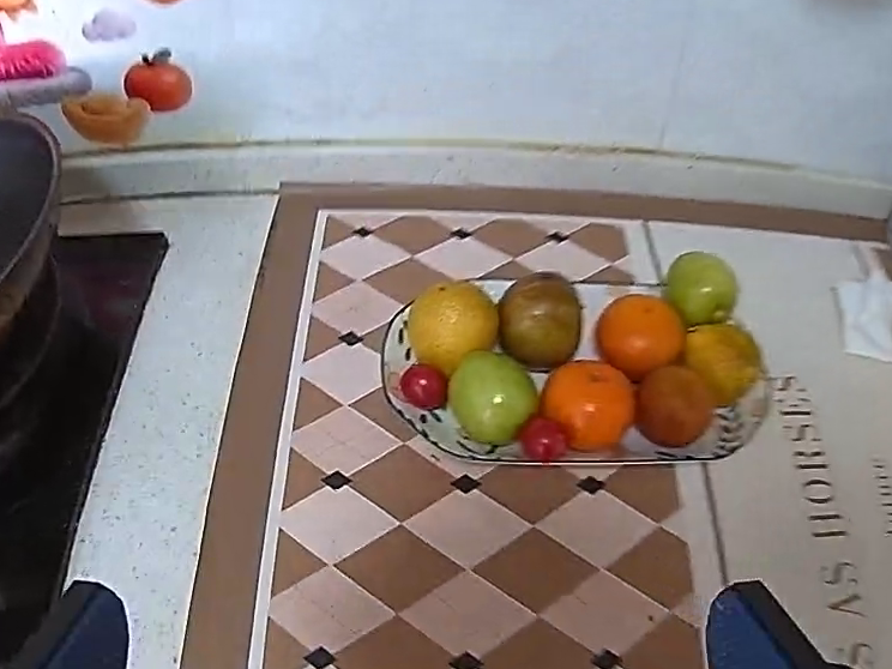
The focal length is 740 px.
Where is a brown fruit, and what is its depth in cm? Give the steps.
Pixel: (677, 401)
Edges: (674, 448), (677, 365)
Apparent span = √((677 - 674)² + (448 - 365)²) = 83 px
Actual span ≈ 5.3 cm
Distance from the camera = focal length · actual span / apparent span = 740 · 5.3 / 83 = 47.3 cm
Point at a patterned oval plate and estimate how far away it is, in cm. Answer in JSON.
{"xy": [737, 422], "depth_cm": 47.4}
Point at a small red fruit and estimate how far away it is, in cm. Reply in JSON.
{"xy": [423, 385], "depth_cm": 46.9}
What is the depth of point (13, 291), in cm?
39.0
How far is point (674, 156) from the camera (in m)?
0.619
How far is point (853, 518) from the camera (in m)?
0.445
